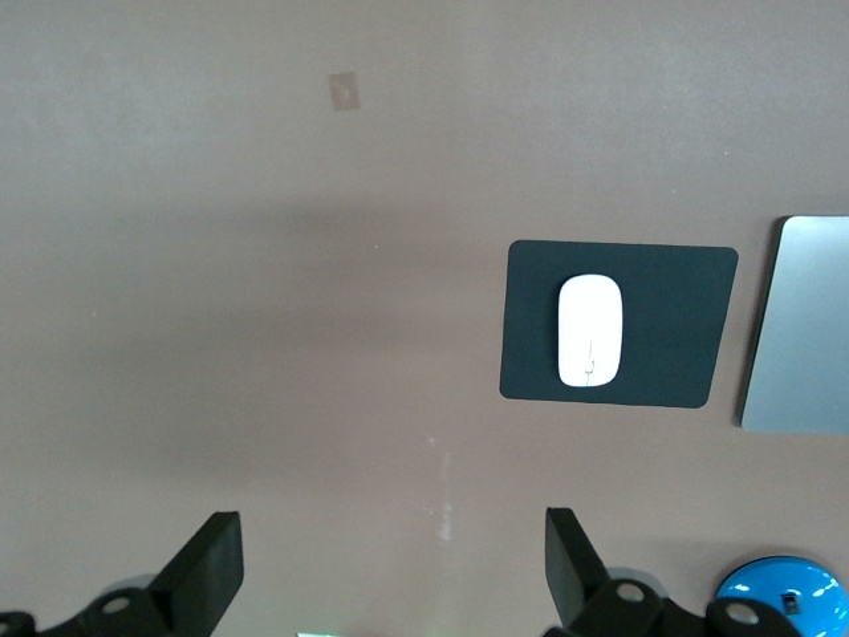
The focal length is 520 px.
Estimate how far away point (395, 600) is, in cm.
63.3
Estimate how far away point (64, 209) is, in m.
0.49
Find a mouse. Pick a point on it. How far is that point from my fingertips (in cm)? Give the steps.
Where the fingertips would meet: pixel (396, 518), depth ≈ 16.4 cm
Mouse: pixel (590, 297), depth ≈ 47.4 cm
Ahead = object depth − fingertip depth = 47.4 − 16.4 = 31.0 cm
Right of the fingertips ≈ 16.0 cm
Down from the fingertips ≈ -8.6 cm
Total distance = √(ahead² + right² + down²) = √(31.0² + 16.0² + (-8.6)²) = 35.9 cm
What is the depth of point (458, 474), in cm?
56.1
